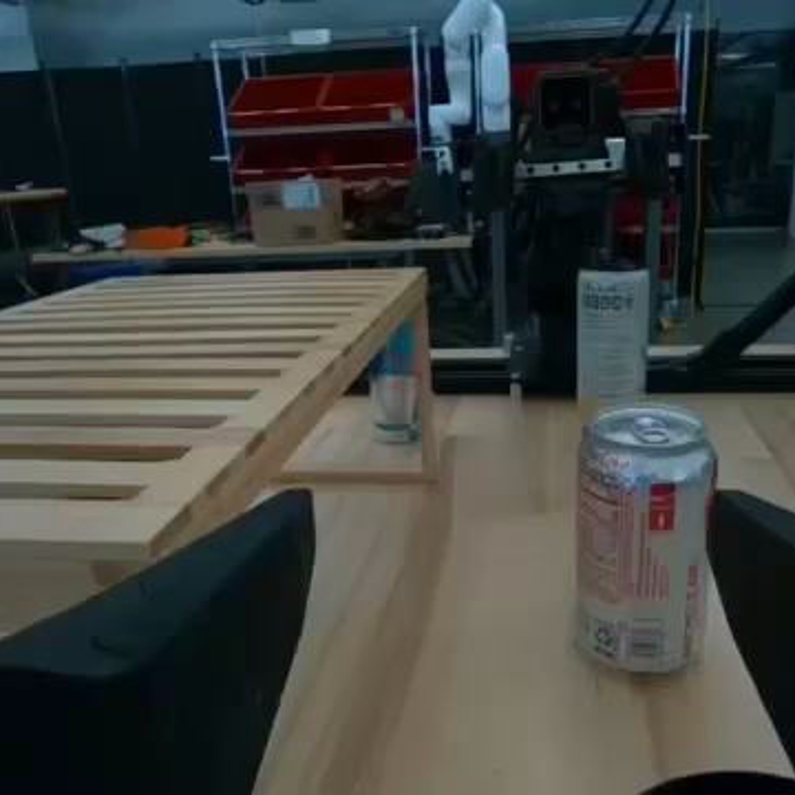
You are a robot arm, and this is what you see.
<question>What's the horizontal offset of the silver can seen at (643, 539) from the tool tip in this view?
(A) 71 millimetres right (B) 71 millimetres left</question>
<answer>(A) 71 millimetres right</answer>
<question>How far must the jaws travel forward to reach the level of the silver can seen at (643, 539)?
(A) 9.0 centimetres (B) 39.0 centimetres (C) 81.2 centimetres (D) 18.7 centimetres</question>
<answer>(D) 18.7 centimetres</answer>
